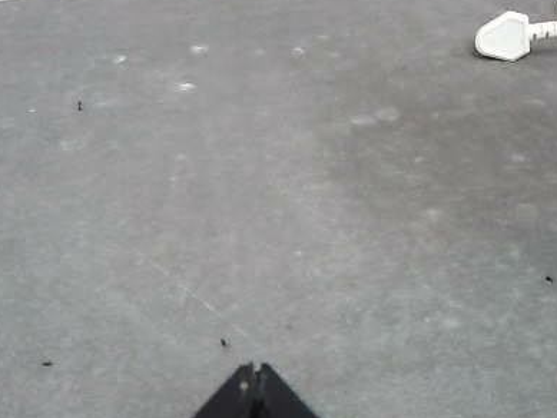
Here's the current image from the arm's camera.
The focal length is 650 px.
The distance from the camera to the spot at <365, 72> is 49.0 centimeters.
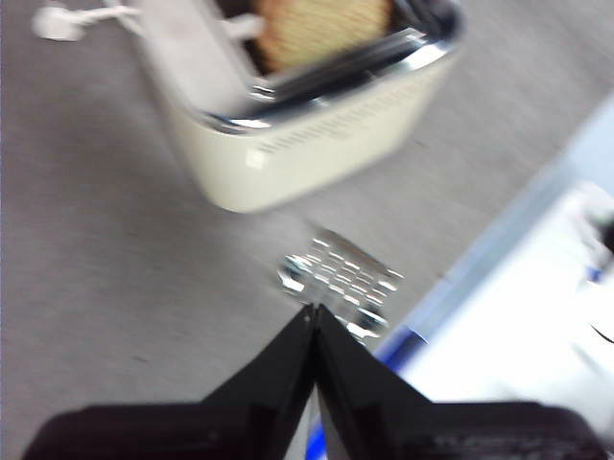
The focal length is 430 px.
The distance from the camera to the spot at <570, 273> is 50.3 centimeters.
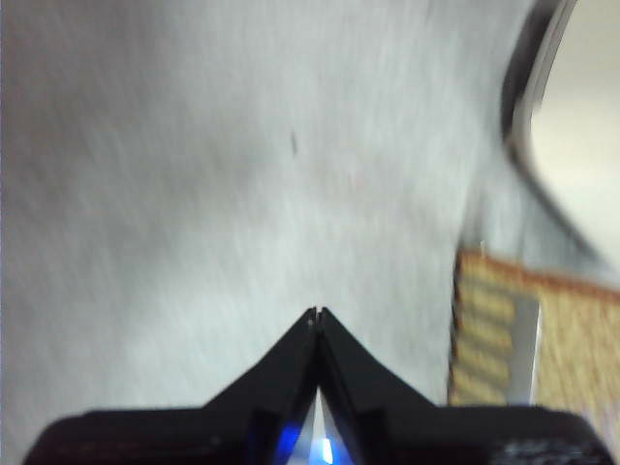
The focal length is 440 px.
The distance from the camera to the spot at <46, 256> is 14.9 centimeters.
